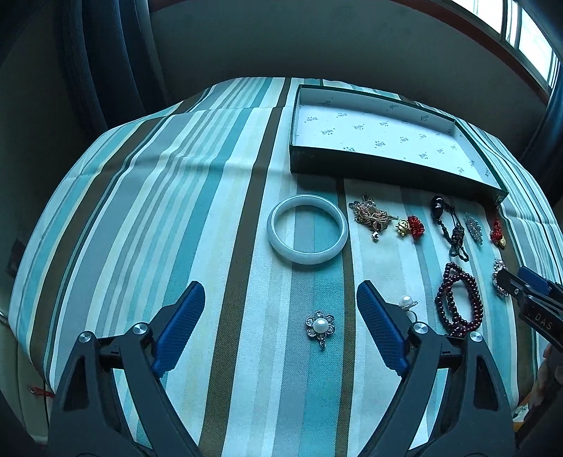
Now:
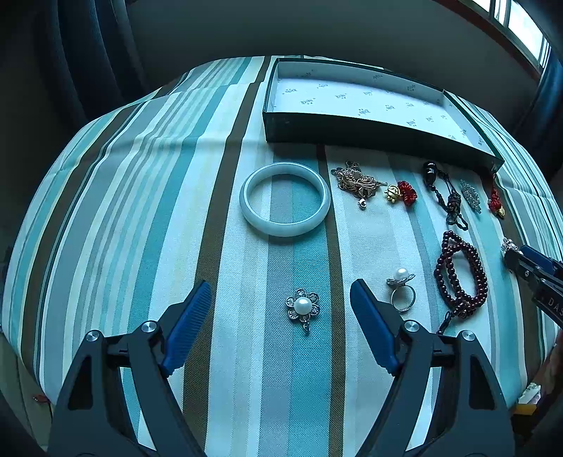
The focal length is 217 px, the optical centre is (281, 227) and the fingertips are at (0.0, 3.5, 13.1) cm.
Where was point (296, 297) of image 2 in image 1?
[315, 318]
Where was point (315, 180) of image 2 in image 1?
[335, 213]
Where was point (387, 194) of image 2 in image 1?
[397, 228]
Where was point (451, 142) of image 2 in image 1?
[459, 177]
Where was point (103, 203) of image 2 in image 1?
[130, 214]
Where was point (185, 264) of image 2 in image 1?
[215, 283]
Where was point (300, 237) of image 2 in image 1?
[320, 265]
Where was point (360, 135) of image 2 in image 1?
[376, 171]
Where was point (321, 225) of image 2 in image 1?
[339, 255]
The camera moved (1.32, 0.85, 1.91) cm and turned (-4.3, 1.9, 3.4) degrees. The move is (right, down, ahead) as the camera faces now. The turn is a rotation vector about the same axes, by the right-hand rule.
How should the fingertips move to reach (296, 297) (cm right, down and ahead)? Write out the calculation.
Match in image 1: (315, 318)
Lens distortion: too large to triangulate
Depth by eye ≈ 12.8 cm
Right of the camera = (x − centre x) × depth ÷ focal length = (296 − 281) × 12.8 ÷ 217 = 0.9 cm
Down from the camera = (y − centre y) × depth ÷ focal length = (297 − 227) × 12.8 ÷ 217 = 4.1 cm
From the fingertips = (right, down, depth) − fingertips = (0.9, 4.1, 12.8) − (0.0, 3.5, 13.1) = (0.9, 0.6, -0.3) cm
Between the fingers? yes
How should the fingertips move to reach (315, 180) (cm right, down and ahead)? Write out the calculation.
Match in image 1: (335, 213)
Lens distortion: small
Corrected for the turn = (335, 213) rotated by (4.3, -1.9, -3.4) degrees = (326, 194)
Disparity in y = 194 − 180 = 14 px
Pixels from centre = 194 − 227 = -33 px
Depth = (focal length × move down − pixels from centre × move ahead) ÷ disparity = (217 × 0.85 − (-33) × 1.91) ÷ 14 = (184.45 − (-63.03)) ÷ 14 = 247.48 ÷ 14 = 17.7 cm
Right of the camera ≈ 2.9 cm
Down from the camera ≈ -3.9 cm
From the fingertips = (right, down, depth) − fingertips = (2.9, -3.9, 17.7) − (0.0, 3.5, 13.1) = (2.9, -7.4, 4.6) cm
Between the fingers? no
